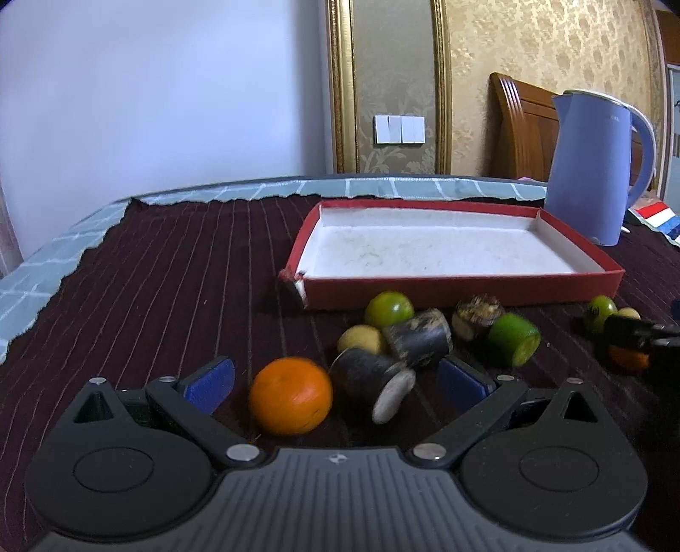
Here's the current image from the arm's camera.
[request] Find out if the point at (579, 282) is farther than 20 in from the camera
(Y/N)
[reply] N
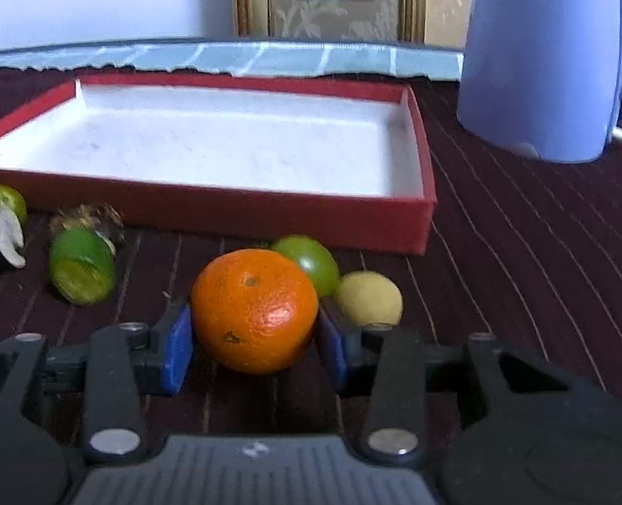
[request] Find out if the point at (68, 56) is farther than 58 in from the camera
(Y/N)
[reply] N
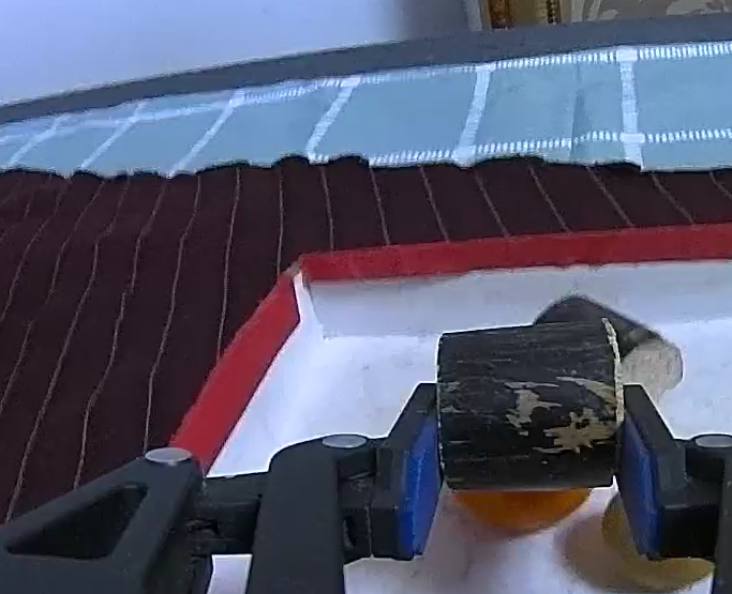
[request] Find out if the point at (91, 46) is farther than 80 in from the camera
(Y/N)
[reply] N
